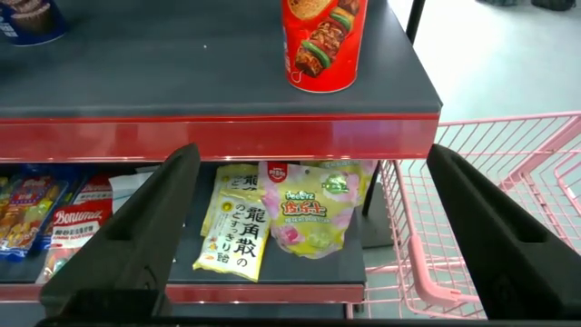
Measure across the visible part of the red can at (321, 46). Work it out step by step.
Real size: about 5.9 cm
Endpoints: (286, 46), (359, 46)
Size in pixels = 359 - 286 = 73 px
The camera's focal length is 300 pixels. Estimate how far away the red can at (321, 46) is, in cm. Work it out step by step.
Distance from the camera = focal length * real size / size in pixels = 300 * 5.9 / 73 = 24.2 cm
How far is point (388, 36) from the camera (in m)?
0.329
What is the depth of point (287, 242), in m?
0.591
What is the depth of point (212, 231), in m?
0.623
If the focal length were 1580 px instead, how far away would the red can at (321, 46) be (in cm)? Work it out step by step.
Distance from the camera = focal length * real size / size in pixels = 1580 * 5.9 / 73 = 127.7 cm
